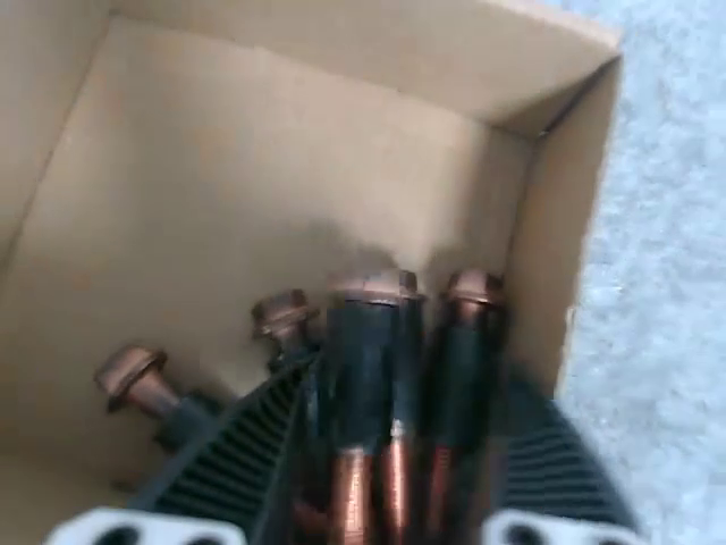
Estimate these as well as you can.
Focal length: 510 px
Pixel [437, 89] is less than 10 centimetres from camera, true? True or false?
False
Which is closest to the camera between pixel [328, 84] and pixel [564, 360]? Reply in plain English.
That's pixel [564, 360].
What's the z-distance of pixel [133, 455] from the camera? Give it in centimetres. Reply in plain English.
14.9 centimetres, roughly.
depth of pixel [371, 117]
Give it in centimetres. Reply in plain English.
Maybe 17.1 centimetres.
